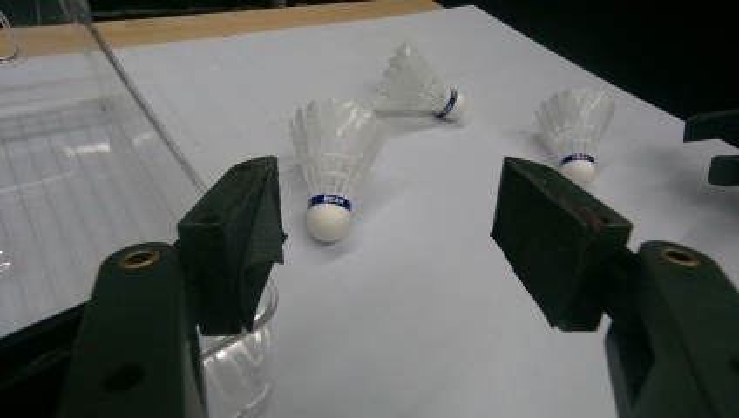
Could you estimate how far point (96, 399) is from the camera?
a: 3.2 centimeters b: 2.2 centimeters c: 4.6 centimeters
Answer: c: 4.6 centimeters
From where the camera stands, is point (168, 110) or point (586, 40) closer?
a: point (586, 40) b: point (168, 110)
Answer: b: point (168, 110)
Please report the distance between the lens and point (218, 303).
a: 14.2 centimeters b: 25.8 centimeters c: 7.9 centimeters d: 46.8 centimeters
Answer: c: 7.9 centimeters
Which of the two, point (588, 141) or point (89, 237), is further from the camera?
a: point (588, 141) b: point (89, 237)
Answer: a: point (588, 141)
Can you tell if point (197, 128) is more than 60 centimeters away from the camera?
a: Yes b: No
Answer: b: No
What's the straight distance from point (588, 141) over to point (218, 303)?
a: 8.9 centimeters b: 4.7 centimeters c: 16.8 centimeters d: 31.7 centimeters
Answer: d: 31.7 centimeters
